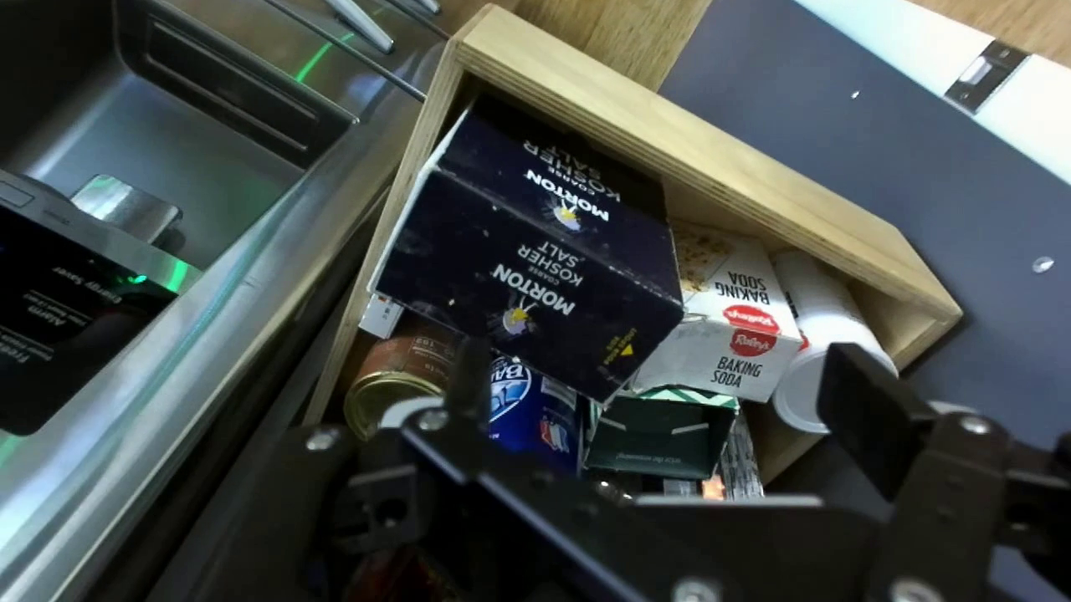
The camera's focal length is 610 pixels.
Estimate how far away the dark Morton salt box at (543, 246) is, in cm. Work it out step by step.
True size ≈ 13.1 cm
Edges: (415, 184), (682, 314)
Size in pixels = √((682 - 415)² + (314 - 184)²) = 297 px
Depth = focal length · true size / size in pixels = 610 · 13.1 / 297 = 26.9 cm
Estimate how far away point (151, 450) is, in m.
0.30
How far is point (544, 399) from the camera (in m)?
0.38
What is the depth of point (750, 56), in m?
0.94
